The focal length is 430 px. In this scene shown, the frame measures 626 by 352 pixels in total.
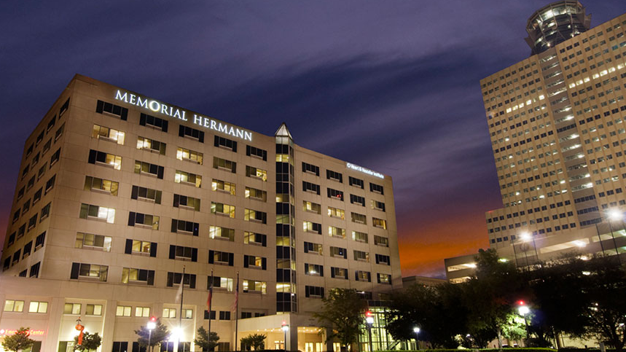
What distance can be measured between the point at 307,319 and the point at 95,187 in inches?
1552

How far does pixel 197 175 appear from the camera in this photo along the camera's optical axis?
250 ft

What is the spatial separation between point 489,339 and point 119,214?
199 feet

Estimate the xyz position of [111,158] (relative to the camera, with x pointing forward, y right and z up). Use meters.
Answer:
(67.60, -31.86, 2.74)

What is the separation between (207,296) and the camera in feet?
230

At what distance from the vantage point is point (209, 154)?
79372 millimetres

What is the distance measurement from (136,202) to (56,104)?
78.7 ft

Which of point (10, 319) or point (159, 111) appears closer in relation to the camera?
point (10, 319)

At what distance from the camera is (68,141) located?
6413 centimetres

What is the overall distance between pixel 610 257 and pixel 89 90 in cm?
8823

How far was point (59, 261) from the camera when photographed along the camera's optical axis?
192 ft

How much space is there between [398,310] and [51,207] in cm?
5751

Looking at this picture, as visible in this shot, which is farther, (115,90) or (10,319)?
(115,90)

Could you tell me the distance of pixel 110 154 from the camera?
67547mm

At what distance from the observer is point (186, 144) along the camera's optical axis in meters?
76.9

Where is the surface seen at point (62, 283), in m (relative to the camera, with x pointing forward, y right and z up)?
(57.38, -33.81, -14.55)

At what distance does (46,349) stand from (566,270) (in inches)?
3017

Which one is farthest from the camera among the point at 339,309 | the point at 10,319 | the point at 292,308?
the point at 292,308

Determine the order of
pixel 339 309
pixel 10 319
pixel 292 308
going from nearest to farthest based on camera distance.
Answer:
1. pixel 10 319
2. pixel 339 309
3. pixel 292 308

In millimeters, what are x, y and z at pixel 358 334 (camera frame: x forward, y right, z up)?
(65122, 6834, -24019)

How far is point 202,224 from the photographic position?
7377 centimetres

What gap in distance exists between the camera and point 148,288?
210ft
